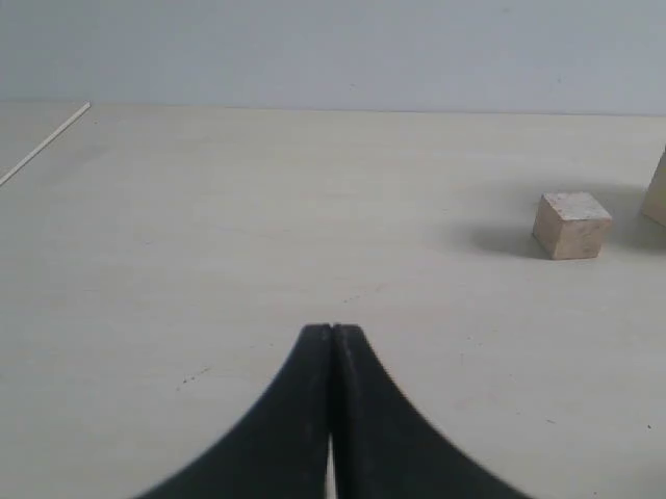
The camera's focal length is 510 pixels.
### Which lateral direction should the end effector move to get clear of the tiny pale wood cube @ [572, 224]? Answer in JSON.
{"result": "left"}

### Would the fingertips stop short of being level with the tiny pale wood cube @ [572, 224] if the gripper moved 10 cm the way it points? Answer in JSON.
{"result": true}

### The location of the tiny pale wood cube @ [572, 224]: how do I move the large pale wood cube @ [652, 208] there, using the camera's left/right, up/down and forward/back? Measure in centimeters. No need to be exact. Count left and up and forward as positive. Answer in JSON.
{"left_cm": 10, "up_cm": -1, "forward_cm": -6}

